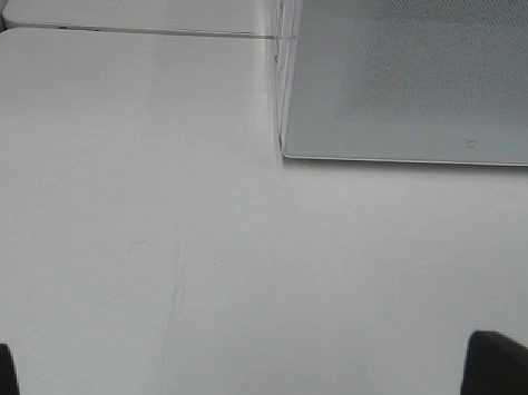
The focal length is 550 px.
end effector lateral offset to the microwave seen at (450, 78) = 17.1 cm right
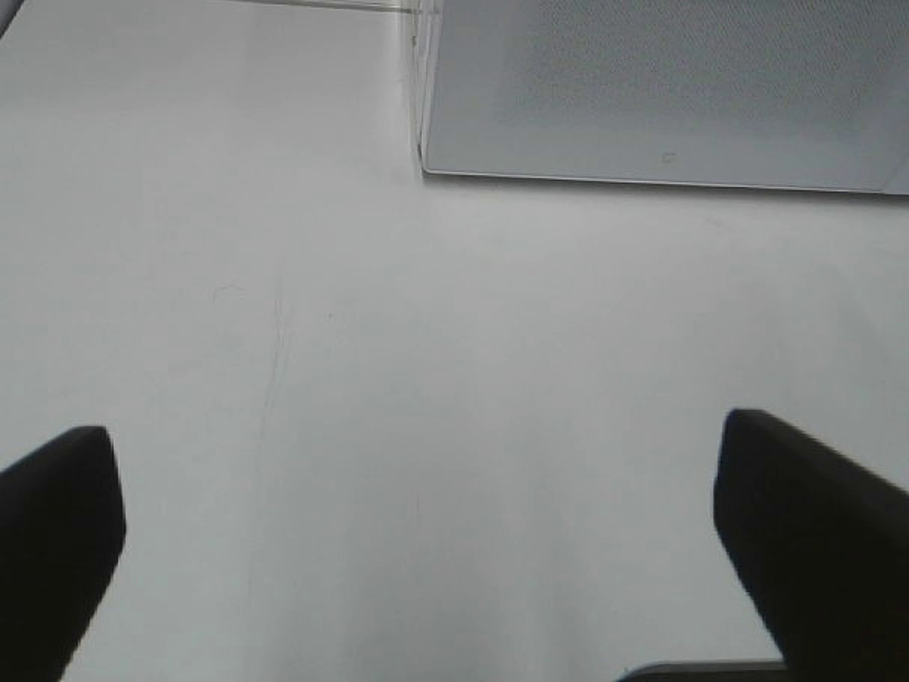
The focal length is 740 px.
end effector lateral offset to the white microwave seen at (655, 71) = 15.1 cm right
